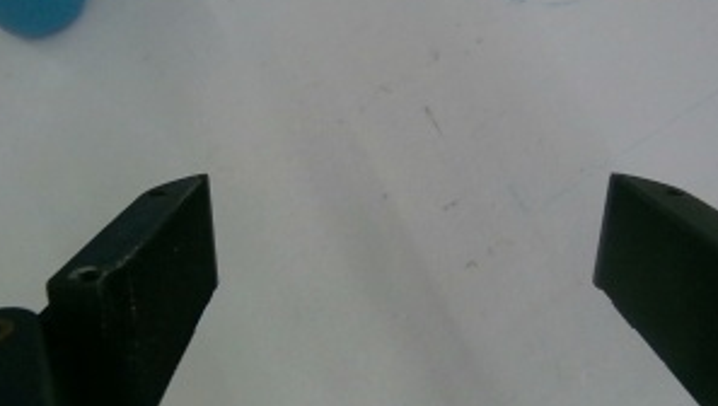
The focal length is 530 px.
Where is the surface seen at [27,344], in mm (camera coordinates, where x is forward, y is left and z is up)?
(63, 39, -17)

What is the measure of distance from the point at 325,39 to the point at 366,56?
0.021 m

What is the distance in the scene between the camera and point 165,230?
0.081 m

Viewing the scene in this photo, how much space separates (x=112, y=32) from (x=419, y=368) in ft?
0.685

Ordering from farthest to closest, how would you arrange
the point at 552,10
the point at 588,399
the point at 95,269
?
the point at 552,10
the point at 588,399
the point at 95,269

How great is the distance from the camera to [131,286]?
0.232ft

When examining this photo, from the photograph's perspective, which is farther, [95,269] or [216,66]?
[216,66]

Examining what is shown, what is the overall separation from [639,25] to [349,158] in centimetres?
15.2

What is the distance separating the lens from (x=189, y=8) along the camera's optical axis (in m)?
0.246

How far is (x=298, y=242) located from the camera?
0.760 ft

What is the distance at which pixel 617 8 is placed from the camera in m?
0.246

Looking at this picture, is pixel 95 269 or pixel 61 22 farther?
pixel 61 22

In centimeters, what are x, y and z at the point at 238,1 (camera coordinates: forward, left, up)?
(24.6, 5.8, 9.7)

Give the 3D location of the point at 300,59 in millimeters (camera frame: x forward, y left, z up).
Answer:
(242, 27, 67)

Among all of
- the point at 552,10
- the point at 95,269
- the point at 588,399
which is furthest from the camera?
the point at 552,10

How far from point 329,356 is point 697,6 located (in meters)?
0.237

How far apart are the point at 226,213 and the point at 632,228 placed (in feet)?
0.582

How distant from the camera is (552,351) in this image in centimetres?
22.6

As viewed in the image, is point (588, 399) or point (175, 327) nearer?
point (175, 327)

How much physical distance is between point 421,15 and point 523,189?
9.4 centimetres

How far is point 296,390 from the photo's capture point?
22.4 cm

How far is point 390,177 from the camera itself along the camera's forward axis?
0.772 feet

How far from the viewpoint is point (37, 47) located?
0.244 meters
